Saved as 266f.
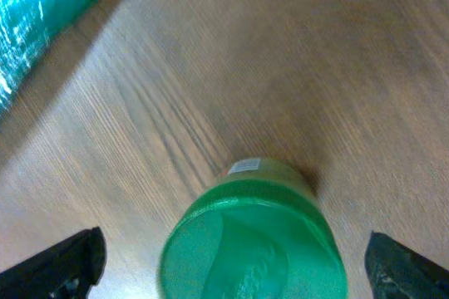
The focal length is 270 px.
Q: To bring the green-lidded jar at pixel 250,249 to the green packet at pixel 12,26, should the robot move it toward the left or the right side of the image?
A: left
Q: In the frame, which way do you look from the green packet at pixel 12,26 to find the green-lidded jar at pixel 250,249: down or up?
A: down
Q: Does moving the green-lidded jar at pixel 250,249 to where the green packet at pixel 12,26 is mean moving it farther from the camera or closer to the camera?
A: farther
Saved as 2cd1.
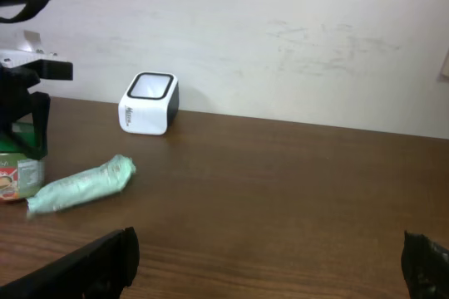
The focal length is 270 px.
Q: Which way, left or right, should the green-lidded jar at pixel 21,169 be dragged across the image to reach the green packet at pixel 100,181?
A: right
